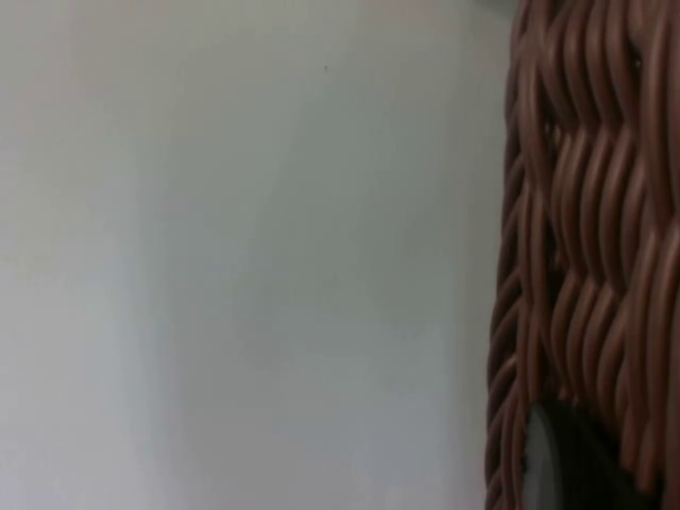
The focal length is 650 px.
Question: Is the camera more than 0.05 meters away from the spot at (546, 449)? (yes/no)
Answer: Yes.

Question: Is the camera more than 0.1 meters away from the spot at (120, 248)? (yes/no)
Answer: Yes.

Question: Is the camera more than 0.5 meters away from the spot at (82, 344)? (yes/no)
Answer: No.

Question: Is the camera more than 0.4 meters away from the spot at (147, 186)? (yes/no)
Answer: No.

Question: Is the camera more than 0.1 meters away from the spot at (235, 459)? (yes/no)
Answer: Yes.

Question: Is the camera more than 0.46 meters away from the spot at (447, 291)? (yes/no)
Answer: No.

Question: Distance of the spot at (147, 186) relative to the spot at (447, 291)?
Answer: Roughly 0.123 meters.

Question: How far is the spot at (15, 308) from where the picture was taken?
Answer: Roughly 0.199 meters.

